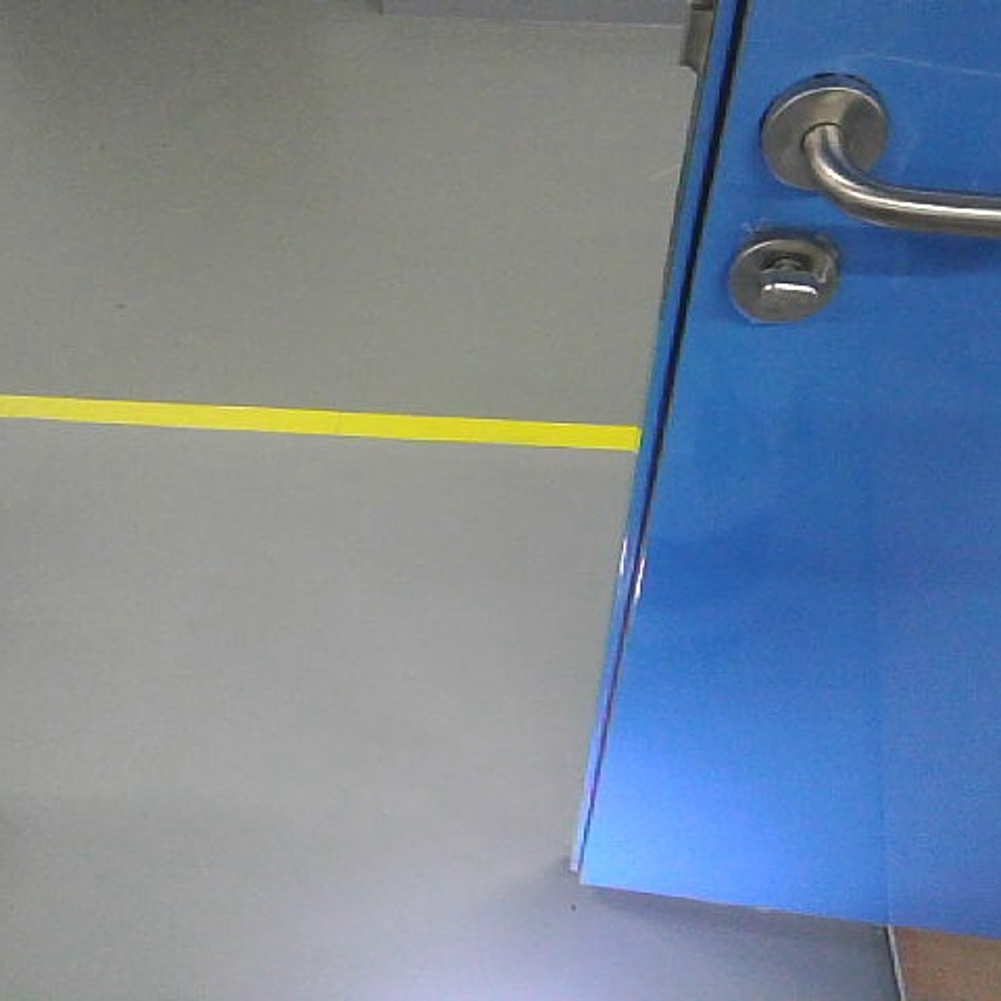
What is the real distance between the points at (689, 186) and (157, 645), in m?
1.20
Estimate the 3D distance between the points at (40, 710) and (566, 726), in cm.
73.3
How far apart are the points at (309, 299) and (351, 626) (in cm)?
73.6
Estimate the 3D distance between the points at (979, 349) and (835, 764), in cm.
49.2
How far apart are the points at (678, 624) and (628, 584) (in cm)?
5.1
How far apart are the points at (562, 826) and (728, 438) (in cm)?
83.5
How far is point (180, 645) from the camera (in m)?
1.49
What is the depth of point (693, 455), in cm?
63.5
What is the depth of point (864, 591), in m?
0.72
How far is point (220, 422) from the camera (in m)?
1.75
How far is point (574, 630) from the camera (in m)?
1.50
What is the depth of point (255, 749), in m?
1.38
